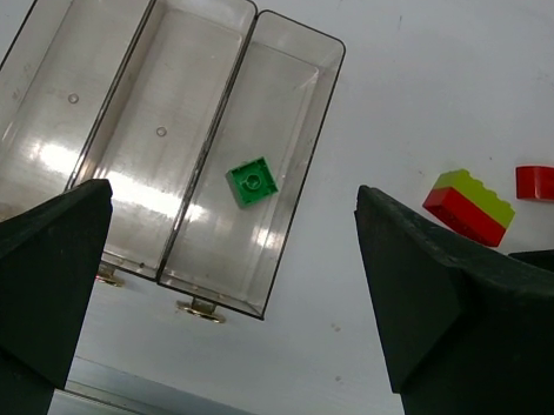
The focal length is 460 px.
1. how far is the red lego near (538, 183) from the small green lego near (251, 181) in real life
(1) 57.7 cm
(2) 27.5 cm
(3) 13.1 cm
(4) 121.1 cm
2
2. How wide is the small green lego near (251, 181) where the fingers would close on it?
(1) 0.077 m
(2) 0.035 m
2
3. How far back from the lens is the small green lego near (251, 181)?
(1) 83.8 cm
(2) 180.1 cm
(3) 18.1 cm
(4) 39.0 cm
4
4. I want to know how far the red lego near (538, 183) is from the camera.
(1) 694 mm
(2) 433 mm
2
